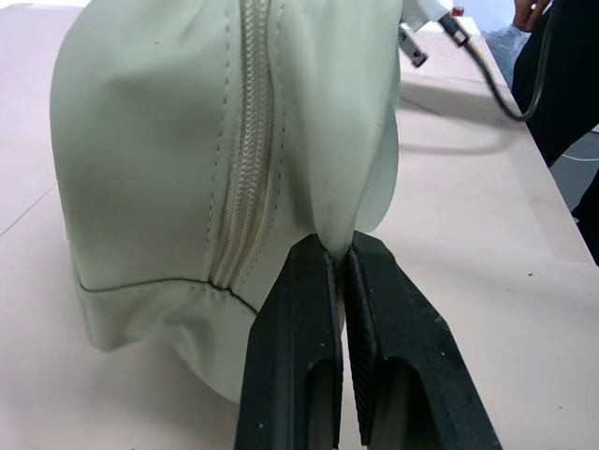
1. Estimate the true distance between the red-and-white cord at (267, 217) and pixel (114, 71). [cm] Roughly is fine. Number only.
Red-and-white cord not found
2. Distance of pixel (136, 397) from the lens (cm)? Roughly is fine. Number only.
18
